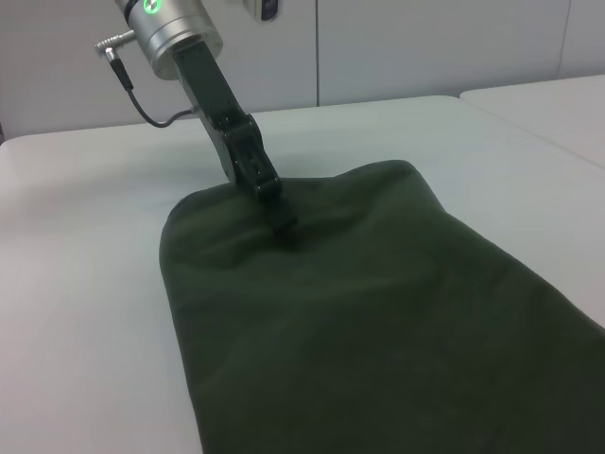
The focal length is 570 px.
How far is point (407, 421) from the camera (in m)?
0.28
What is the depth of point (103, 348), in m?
0.36
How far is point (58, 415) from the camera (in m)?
0.31
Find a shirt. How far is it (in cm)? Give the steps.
Location: (379, 323)
Edge pixels: (170, 307), (575, 307)
Apparent size = 575 − 170 = 405 px
Actual size ≈ 25.8 cm
Depth = focal length × actual size / apparent size = 570 × 25.8 / 405 = 36.3 cm
